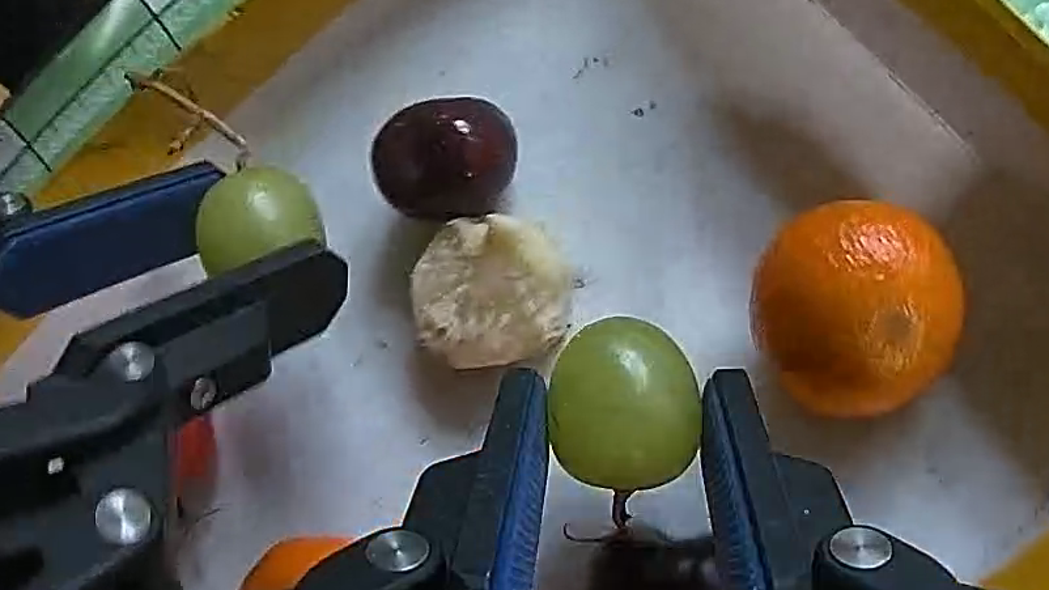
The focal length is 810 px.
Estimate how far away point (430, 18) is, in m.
0.198
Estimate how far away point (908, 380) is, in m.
0.118
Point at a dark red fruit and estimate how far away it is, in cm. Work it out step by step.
Position in the image: (445, 156)
Edges: (370, 160), (517, 160)
Apparent size = 517 - 370 = 147 px
Physical size: about 3.0 cm
Distance from the camera = focal length * physical size / apparent size = 810 * 3.0 / 147 = 16.5 cm
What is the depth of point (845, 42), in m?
0.164
